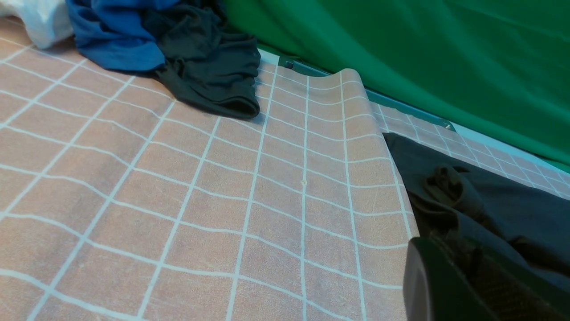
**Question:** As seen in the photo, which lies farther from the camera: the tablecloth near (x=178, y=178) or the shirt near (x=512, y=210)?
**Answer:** The shirt.

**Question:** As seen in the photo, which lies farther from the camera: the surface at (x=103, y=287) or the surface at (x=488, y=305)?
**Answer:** The surface at (x=103, y=287).

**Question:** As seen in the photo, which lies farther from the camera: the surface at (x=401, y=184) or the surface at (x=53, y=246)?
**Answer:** The surface at (x=401, y=184).

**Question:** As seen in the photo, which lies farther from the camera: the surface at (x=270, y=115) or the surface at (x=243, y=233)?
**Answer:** The surface at (x=270, y=115).

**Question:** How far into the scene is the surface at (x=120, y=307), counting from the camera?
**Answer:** 22.2cm.

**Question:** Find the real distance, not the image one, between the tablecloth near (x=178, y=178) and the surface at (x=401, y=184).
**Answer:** 21.7cm.

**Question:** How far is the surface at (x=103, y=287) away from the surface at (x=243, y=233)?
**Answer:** 10.1cm.

